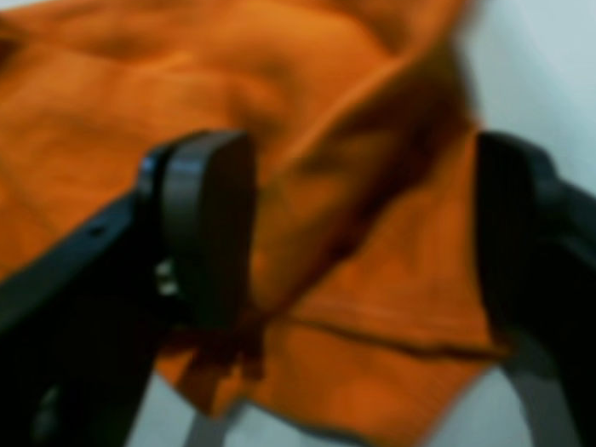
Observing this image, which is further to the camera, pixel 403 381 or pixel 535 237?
pixel 403 381

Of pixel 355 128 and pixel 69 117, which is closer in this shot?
pixel 355 128

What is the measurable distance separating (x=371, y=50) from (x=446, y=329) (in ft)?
0.23

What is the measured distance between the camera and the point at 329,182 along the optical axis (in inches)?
4.32

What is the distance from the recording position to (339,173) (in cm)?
10.9

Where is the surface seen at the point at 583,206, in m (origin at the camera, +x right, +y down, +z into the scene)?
(0.049, -0.003, 0.074)

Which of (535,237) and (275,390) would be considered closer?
(535,237)

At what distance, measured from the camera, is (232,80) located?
0.439ft

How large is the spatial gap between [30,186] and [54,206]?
11mm

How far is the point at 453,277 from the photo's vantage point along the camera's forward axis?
0.10 m

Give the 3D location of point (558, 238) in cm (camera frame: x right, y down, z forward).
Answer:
(4.2, 0.3, 7.1)

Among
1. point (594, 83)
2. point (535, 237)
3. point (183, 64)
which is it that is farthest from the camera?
point (183, 64)

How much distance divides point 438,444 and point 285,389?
0.04 metres

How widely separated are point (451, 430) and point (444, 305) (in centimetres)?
3.5

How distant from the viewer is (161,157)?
0.299 feet

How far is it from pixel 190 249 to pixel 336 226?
0.04 meters

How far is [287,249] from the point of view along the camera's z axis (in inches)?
4.57

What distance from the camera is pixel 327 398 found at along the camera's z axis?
0.12 meters

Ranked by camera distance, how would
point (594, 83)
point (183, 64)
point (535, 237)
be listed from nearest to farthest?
point (535, 237) < point (594, 83) < point (183, 64)

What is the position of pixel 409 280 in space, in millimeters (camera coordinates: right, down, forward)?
(27, 14, 110)

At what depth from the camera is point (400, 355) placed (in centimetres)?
11.1

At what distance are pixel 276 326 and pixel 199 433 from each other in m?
0.06

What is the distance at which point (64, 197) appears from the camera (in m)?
0.15
